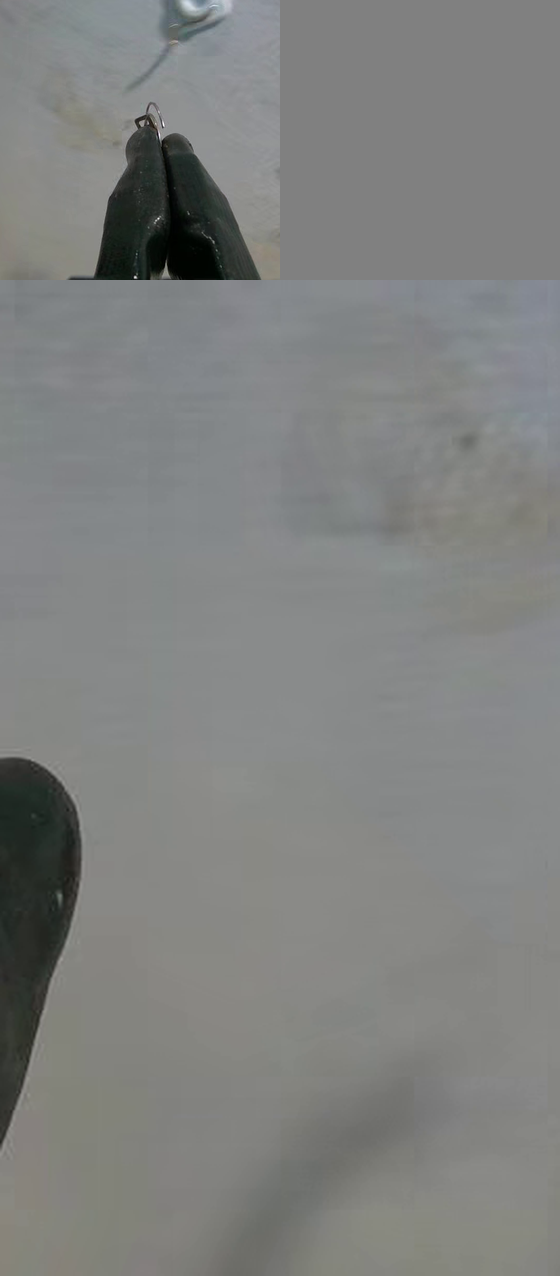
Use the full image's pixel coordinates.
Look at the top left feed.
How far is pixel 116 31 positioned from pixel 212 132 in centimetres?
14.6

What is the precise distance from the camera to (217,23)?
208 millimetres

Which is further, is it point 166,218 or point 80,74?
point 80,74

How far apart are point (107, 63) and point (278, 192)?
0.703ft

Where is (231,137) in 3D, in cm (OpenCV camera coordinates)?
(8.5, -0.2, 21.9)

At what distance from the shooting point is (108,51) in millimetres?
259

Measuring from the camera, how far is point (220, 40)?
20.9 cm

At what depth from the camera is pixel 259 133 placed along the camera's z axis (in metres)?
0.209

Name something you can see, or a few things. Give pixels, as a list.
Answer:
- white hook (196, 8)
- thin metal key ring (153, 116)

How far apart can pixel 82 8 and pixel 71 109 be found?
116 mm

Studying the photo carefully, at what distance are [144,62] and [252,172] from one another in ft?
0.491

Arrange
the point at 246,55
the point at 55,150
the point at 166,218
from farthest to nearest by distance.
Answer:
1. the point at 55,150
2. the point at 246,55
3. the point at 166,218

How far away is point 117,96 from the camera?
26.4 centimetres

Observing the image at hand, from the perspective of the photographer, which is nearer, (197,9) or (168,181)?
(168,181)

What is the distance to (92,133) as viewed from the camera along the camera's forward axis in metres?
0.287

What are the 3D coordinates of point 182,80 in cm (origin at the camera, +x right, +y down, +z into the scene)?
(4.2, -5.8, 22.9)

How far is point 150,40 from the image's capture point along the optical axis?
23.6 centimetres

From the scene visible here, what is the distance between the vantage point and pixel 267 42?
19.2cm
